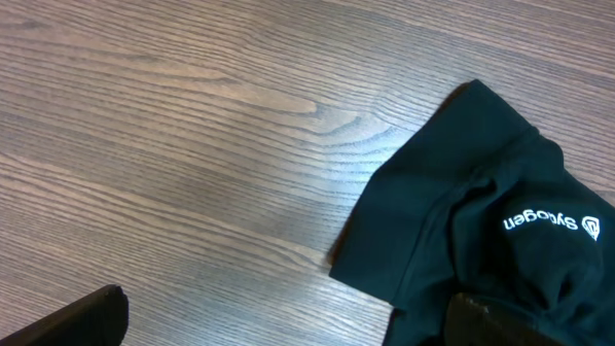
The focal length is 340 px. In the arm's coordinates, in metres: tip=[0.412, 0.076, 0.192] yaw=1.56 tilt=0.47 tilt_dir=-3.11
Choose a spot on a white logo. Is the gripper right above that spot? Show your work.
White logo: pixel (590, 221)
Spot straight below the gripper: (291, 226)
Offset right in the image: about 0.216 m
Offset up in the image: about 0.012 m
Image right, in the arm's axes = (cos(yaw), sin(yaw)) = (cos(1.56), sin(1.56)) = (0.011, 1.000)
Image up, in the arm's axes = (-sin(yaw), cos(yaw)) = (-1.000, 0.011)
Move = offset right * image right + offset up * image up = 0.216 * (0.011, 1.000) + 0.012 * (-1.000, 0.011) = (-0.010, 0.216) m
Target = tip + move = (0.412, 0.076) + (-0.010, 0.216) = (0.402, 0.292) m
Distance to move = sqrt((-0.010)^2 + 0.216^2) = 0.216 m
Lined up (within 0.02 m)? 0.216 >= 0.02, so no
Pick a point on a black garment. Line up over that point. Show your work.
Black garment: pixel (476, 221)
Spot straight below the gripper: (291, 226)
Offset right in the image: about 0.149 m
Offset up in the image: about 0.009 m
Image right, in the arm's axes = (cos(yaw), sin(yaw)) = (cos(1.56), sin(1.56)) = (0.011, 1.000)
Image up, in the arm's axes = (-sin(yaw), cos(yaw)) = (-1.000, 0.011)
Move = offset right * image right + offset up * image up = 0.149 * (0.011, 1.000) + 0.009 * (-1.000, 0.011) = (-0.007, 0.149) m
Target = tip + move = (0.412, 0.076) + (-0.007, 0.149) = (0.405, 0.225) m
Distance to move = sqrt((-0.007)^2 + 0.149^2) = 0.149 m
Lined up already (within 0.02 m)? 0.149 >= 0.02, so no
